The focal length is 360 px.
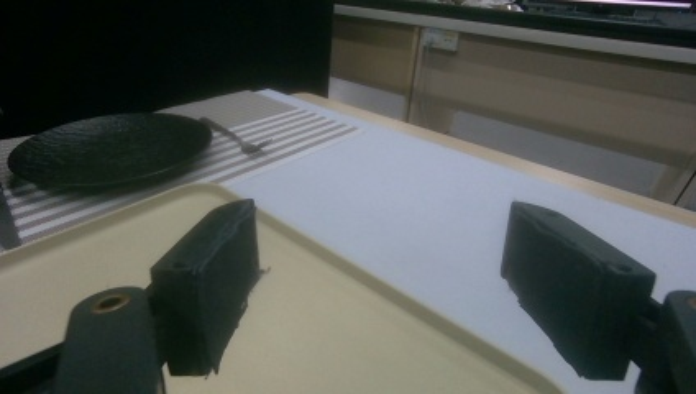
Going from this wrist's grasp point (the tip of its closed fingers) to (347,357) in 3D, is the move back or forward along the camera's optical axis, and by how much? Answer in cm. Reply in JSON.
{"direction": "forward", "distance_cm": 11.4}

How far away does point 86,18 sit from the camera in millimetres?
544

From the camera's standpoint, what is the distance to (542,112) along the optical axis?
1.42 metres

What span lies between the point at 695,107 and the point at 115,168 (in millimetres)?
1619

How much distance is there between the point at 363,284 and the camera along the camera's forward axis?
27.8cm

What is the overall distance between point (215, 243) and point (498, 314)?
25.1 centimetres

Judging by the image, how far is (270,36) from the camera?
82.6cm

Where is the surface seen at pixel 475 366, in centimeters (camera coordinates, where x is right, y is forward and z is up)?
(8.1, 22.4, -10.7)

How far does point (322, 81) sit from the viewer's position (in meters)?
1.07

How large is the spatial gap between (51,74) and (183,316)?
671 mm

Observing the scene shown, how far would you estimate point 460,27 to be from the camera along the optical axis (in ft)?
4.73

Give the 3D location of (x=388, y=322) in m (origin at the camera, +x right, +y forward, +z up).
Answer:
(0.029, 0.249, -0.088)

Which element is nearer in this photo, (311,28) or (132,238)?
(132,238)

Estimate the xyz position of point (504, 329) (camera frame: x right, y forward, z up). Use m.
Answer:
(0.112, 0.254, -0.095)

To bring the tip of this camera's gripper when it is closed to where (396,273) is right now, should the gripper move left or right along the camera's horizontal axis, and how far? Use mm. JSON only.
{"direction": "right", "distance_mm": 32}

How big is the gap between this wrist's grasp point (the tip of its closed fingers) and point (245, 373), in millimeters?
158

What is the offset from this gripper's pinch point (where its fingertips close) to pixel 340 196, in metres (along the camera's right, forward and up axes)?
(-0.016, 0.281, 0.007)

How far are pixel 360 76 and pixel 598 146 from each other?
1.10 m

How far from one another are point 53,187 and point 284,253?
10.64 inches

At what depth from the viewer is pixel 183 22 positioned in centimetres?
64.7

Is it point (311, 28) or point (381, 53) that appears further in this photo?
point (381, 53)

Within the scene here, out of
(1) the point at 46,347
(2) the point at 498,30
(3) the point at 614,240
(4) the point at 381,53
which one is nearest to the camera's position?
(1) the point at 46,347

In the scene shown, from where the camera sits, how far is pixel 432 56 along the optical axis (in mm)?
1575

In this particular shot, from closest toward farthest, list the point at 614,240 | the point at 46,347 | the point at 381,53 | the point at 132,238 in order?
the point at 46,347 → the point at 132,238 → the point at 614,240 → the point at 381,53

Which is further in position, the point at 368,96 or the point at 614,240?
the point at 368,96

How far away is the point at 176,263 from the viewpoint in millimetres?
64

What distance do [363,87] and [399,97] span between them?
8.40 inches
